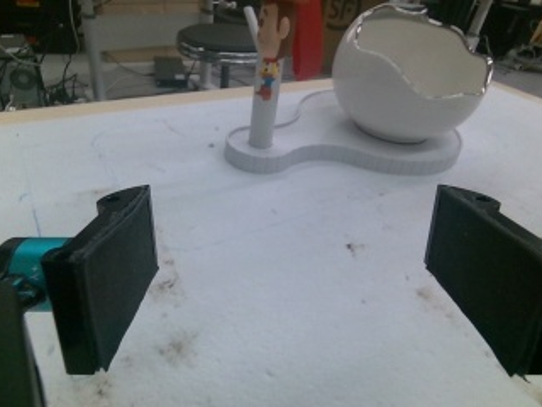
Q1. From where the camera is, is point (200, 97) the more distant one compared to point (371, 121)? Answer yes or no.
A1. yes

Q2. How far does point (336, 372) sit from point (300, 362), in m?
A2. 0.017 m

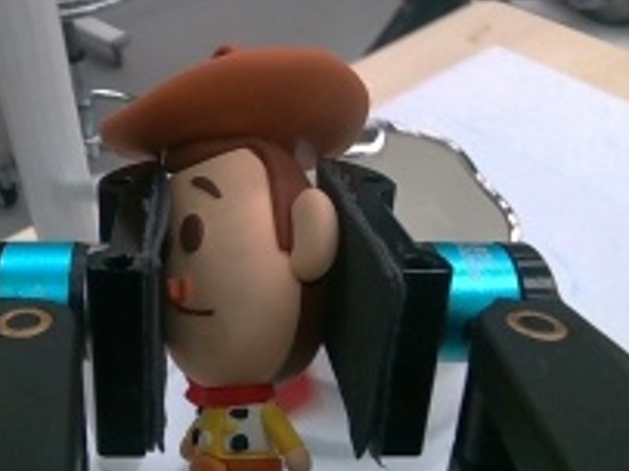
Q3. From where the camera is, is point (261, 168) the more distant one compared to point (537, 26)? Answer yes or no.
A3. no

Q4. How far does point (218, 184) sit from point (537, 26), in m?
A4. 0.682 m

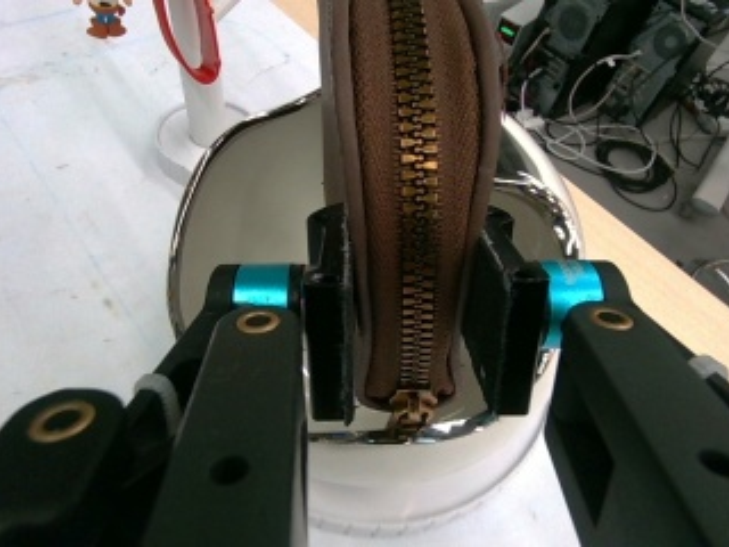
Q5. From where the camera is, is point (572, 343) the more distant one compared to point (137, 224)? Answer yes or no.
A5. no

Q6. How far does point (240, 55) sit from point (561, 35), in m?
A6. 1.203 m

